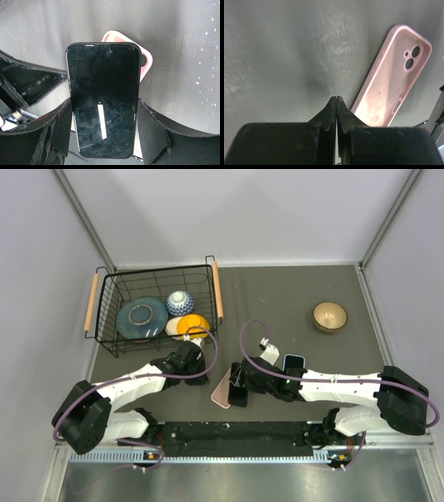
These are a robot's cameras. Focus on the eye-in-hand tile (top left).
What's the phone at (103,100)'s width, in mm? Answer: Maybe 69 millimetres.
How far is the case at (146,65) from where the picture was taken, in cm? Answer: Approximately 17 centimetres.
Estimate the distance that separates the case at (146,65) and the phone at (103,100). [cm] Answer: About 7 centimetres.
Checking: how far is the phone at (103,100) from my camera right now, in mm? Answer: About 138 millimetres.
